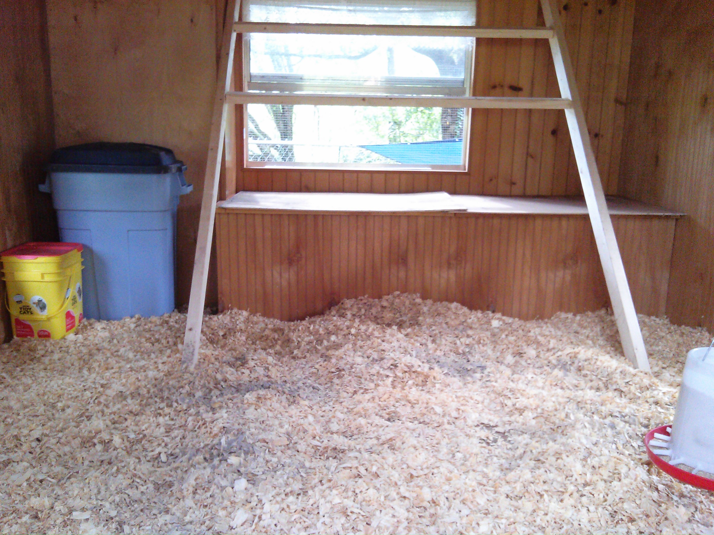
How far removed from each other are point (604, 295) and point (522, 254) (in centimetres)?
47

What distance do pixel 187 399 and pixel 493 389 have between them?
3.58 ft

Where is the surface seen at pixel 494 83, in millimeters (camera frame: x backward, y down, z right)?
(-3262, -1039, 772)

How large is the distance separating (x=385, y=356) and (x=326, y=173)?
1.35 meters

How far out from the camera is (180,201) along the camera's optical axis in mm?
3066

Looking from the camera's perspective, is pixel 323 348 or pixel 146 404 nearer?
pixel 146 404

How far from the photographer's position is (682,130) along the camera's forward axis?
2.83 meters

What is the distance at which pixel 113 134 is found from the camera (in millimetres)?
2980

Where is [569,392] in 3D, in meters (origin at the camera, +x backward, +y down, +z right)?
(-2.08, 0.45, 0.76)

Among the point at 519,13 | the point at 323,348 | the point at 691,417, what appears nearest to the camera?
the point at 691,417

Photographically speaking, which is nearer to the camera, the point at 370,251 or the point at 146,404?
the point at 146,404

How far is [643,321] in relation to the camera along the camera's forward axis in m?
2.83

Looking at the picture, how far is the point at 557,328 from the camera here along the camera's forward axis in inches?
107

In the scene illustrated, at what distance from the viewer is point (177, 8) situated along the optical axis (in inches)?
113

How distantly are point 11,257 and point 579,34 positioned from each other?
307 cm

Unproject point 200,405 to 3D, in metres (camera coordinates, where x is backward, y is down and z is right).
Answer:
(-1.95, 0.47, -0.53)

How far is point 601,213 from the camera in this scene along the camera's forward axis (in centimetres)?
236

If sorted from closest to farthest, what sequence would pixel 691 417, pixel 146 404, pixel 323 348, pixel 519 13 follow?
pixel 691 417, pixel 146 404, pixel 323 348, pixel 519 13

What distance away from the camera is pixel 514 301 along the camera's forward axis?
2836 millimetres

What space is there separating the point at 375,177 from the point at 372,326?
3.55ft

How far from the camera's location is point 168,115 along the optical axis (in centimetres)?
297

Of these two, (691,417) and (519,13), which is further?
(519,13)

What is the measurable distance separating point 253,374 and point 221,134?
97 centimetres
